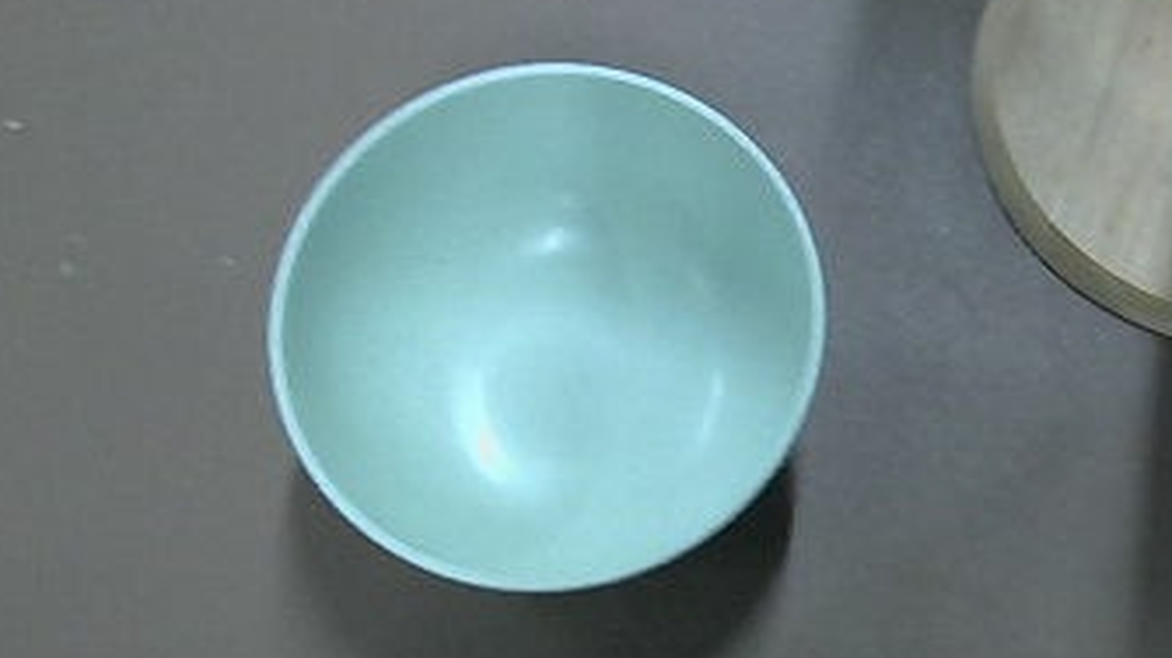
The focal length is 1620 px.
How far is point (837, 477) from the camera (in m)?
0.43
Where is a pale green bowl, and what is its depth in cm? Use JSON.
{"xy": [544, 309], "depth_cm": 44.0}
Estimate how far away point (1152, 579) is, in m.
0.42
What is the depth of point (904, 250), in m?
0.45
